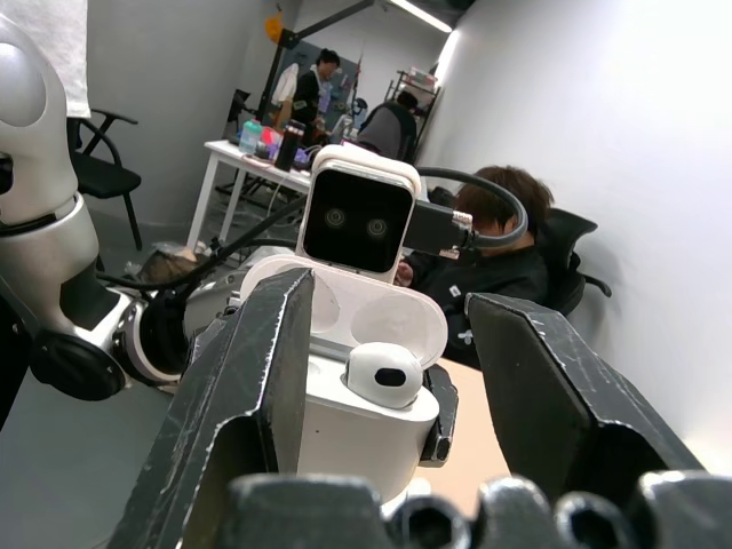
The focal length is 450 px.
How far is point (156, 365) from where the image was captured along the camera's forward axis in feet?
0.987

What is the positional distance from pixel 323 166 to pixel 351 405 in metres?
0.087

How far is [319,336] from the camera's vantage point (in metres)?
0.148

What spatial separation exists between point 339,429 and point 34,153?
22.3 cm

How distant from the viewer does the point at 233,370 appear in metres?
0.061

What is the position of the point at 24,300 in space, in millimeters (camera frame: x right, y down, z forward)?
(-205, 17, 273)

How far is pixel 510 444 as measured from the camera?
8.1 centimetres

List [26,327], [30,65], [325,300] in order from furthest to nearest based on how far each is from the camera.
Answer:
1. [26,327]
2. [30,65]
3. [325,300]

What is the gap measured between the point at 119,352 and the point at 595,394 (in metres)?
0.310

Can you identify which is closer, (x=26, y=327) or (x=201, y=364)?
(x=201, y=364)

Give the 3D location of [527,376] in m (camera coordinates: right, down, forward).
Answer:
(0.027, 0.017, 0.073)

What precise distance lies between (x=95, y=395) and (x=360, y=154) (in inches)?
10.28

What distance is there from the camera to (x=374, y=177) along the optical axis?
0.166 m

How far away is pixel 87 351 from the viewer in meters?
0.294

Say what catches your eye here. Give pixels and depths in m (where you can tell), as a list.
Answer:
- case [344,429]: 0.125 m
- desk [463,426]

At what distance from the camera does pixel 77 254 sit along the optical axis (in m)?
0.279

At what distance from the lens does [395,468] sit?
132mm

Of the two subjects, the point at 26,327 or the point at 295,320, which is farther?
the point at 26,327
